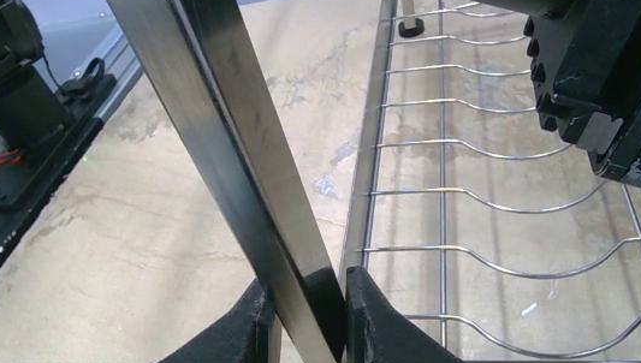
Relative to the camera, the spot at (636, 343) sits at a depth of 23 cm.
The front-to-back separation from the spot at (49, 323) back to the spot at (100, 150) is 15 cm.
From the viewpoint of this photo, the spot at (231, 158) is 8 cm away.
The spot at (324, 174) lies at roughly 37 cm from the camera.
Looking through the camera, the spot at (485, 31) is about 45 cm away.
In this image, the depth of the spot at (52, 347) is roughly 32 cm.
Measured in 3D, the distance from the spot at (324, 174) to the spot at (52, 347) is 21 cm.
